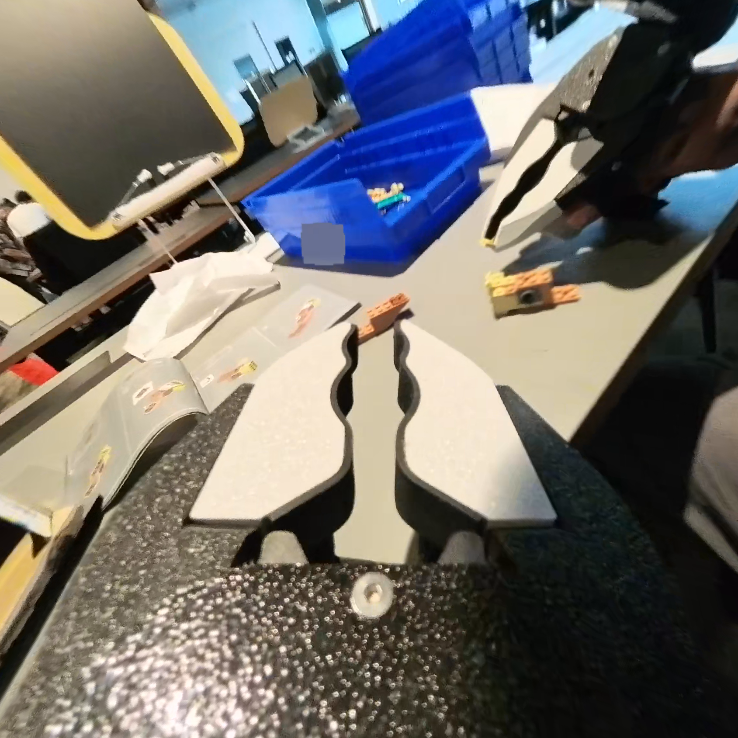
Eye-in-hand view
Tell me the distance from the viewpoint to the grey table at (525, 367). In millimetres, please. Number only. 229
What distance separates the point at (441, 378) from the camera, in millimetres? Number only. 96
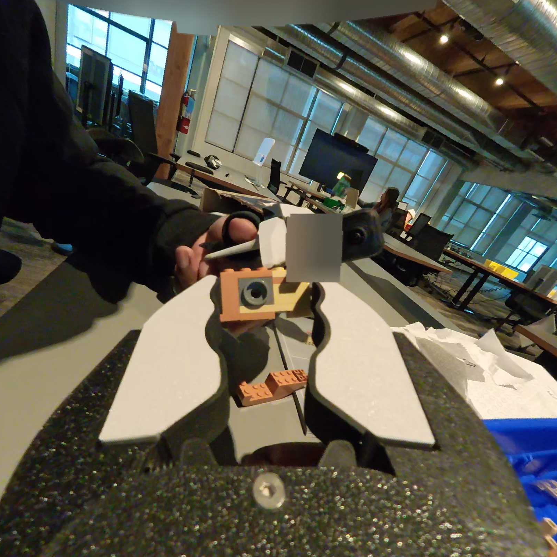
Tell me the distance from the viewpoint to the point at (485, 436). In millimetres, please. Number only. 62
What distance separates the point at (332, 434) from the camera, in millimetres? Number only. 69
